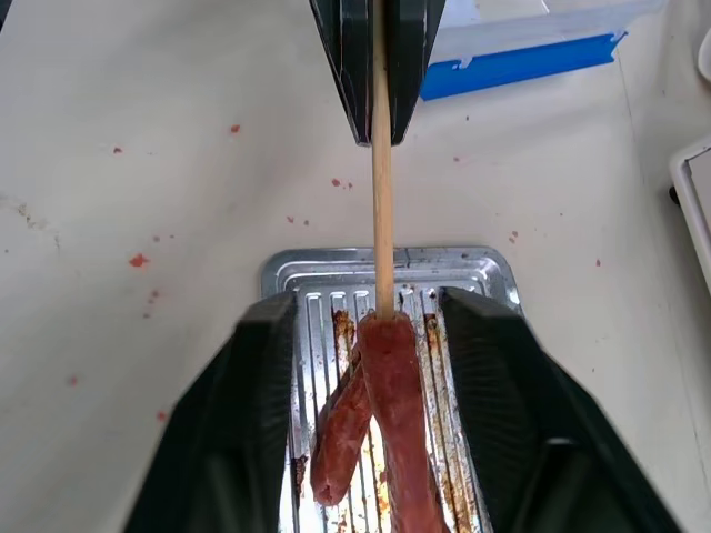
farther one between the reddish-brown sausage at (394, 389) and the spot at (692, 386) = spot at (692, 386)
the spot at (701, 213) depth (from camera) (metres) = 0.29
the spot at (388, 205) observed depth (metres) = 0.11
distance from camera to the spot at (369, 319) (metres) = 0.11
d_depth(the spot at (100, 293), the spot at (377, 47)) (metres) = 0.10
